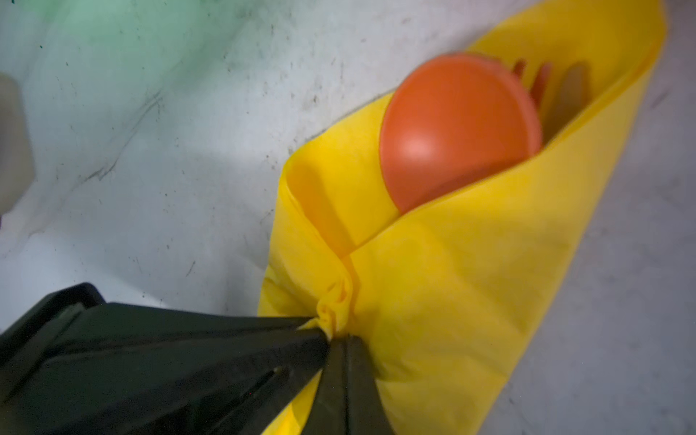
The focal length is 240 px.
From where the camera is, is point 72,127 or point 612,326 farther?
point 72,127

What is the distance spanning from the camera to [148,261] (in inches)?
6.16

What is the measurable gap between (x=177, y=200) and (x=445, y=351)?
0.485 ft

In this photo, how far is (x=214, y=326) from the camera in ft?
0.28

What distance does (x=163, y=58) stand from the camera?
0.438 feet

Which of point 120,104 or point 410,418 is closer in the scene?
point 410,418

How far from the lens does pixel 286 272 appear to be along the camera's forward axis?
0.10 metres

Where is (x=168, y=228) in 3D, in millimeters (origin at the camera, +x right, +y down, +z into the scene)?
(-104, 10, 144)

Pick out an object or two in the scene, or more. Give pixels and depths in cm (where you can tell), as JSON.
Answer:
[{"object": "round spoon", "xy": [456, 128], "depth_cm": 6.2}, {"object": "orange plastic fork", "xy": [539, 87]}]

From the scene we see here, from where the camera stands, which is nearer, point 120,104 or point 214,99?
point 214,99

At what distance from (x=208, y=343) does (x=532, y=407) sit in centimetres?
10.1

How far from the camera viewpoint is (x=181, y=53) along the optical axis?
12.7cm

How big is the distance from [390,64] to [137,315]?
0.386ft

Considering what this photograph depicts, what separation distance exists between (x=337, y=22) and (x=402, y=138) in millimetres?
53

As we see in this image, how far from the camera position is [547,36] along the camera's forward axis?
0.06 m

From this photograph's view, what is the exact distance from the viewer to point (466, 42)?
2.86 inches

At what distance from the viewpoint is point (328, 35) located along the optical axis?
0.09 m

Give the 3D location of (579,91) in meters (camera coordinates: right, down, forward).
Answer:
(0.058, -0.027, 0.059)
